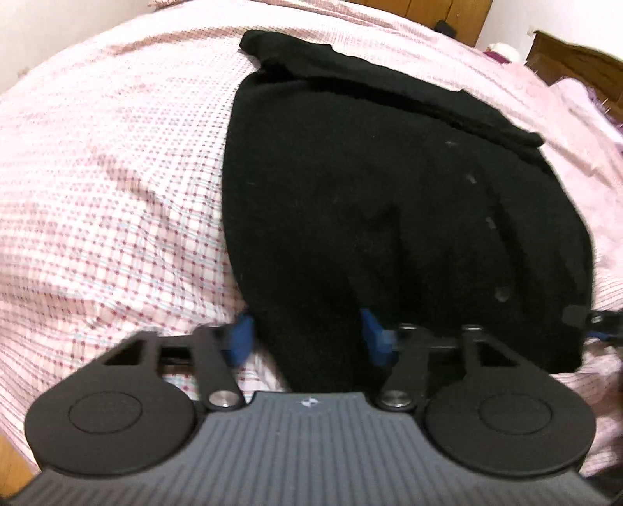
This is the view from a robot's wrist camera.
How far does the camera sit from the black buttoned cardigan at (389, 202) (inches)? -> approximately 7 inches
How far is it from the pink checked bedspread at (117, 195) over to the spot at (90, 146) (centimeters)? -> approximately 7 centimeters
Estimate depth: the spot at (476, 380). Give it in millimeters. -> approximately 64 millimeters
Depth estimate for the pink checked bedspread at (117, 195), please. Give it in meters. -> approximately 0.16 meters
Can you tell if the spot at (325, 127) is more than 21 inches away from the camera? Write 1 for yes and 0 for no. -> 0
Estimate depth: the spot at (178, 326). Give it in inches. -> approximately 5 inches
